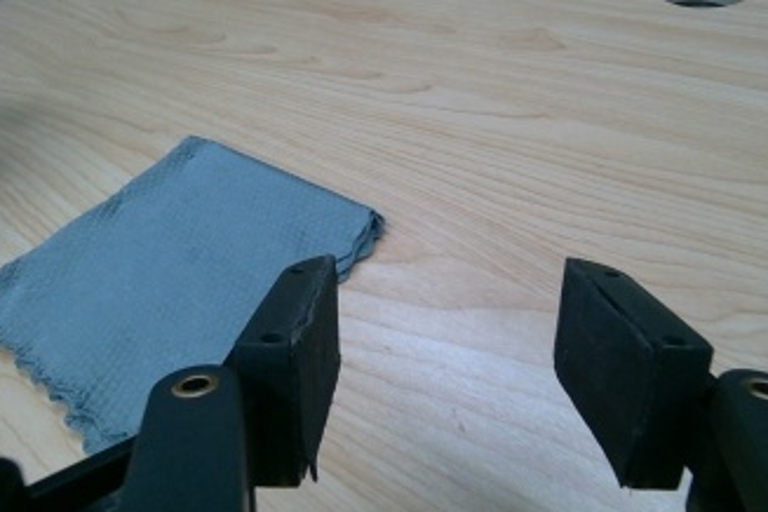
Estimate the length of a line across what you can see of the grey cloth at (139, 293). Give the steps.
Real span: about 12.4 cm
Edges: (31, 376), (294, 178)
Apparent span = sqrt((294 - 31)^2 + (376 - 178)^2) = 329 px
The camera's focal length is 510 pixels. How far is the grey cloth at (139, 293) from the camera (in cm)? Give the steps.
Depth = focal length * real span / apparent span = 510 * 12.4 / 329 = 19.2 cm
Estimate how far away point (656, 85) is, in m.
0.240
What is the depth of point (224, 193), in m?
0.229
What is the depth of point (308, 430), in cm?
7.6
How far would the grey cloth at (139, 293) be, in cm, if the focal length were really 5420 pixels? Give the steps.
Depth = focal length * real span / apparent span = 5420 * 12.4 / 329 = 204.3 cm
